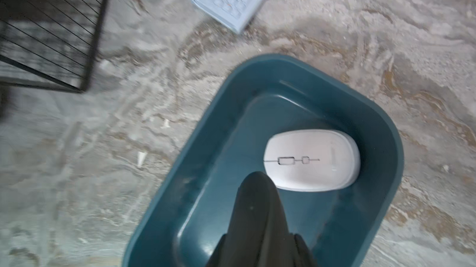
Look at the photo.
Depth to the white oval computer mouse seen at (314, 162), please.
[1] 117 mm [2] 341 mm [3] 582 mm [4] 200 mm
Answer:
4
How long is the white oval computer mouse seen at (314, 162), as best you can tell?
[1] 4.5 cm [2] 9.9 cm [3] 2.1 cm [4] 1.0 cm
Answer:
2
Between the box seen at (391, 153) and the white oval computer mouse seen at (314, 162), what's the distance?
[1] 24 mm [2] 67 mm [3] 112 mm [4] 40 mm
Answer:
2
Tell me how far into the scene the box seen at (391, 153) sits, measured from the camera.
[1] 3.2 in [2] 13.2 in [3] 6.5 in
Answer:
3
